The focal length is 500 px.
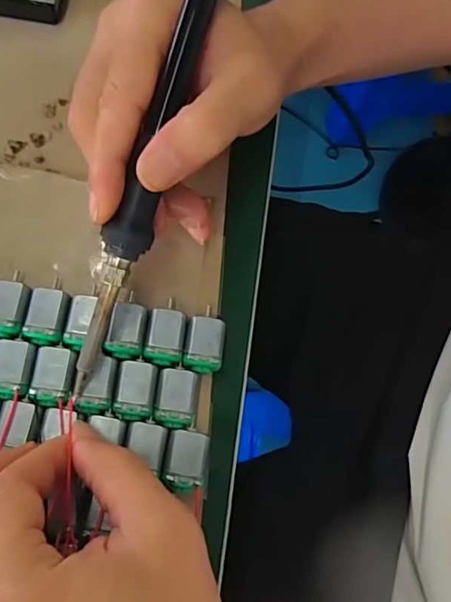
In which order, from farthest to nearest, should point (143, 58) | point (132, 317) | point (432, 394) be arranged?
point (432, 394), point (132, 317), point (143, 58)

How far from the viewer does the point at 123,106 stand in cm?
19.7

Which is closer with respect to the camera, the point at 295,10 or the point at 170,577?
the point at 170,577

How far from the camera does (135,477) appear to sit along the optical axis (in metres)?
0.18

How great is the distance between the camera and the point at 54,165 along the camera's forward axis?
0.27m

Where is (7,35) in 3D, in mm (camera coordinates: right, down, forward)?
(-134, -161, 296)

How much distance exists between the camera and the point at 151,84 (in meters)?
0.20

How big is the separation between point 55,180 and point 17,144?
3.2cm

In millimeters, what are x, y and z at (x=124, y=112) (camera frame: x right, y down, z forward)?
(-41, -76, 197)

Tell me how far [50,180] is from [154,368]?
0.12 m

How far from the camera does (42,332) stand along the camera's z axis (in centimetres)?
23.1

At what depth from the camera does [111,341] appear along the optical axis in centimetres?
23.4

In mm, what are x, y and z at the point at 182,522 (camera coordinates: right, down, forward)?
(-15, 75, 168)

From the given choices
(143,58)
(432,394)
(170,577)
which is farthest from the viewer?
(432,394)

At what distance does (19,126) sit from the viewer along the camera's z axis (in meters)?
0.28

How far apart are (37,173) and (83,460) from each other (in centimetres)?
16.1

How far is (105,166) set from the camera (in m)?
0.20

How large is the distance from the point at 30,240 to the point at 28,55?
12.1 cm

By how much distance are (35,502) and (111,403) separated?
0.07 m

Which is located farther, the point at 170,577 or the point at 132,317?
the point at 132,317

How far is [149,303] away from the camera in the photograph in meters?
0.25

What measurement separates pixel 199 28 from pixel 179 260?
110mm
